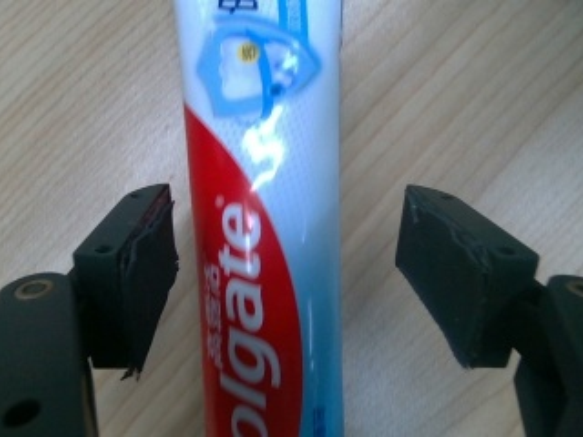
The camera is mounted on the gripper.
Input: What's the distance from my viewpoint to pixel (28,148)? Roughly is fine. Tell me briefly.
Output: Close to 12 cm.
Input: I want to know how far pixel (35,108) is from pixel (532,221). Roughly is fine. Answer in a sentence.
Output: I get 16 cm.
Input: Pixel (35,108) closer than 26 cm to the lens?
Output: yes
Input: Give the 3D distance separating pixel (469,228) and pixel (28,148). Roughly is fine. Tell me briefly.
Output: Around 13 cm.
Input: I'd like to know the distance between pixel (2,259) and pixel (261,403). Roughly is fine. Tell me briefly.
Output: Straight line: 9 cm.
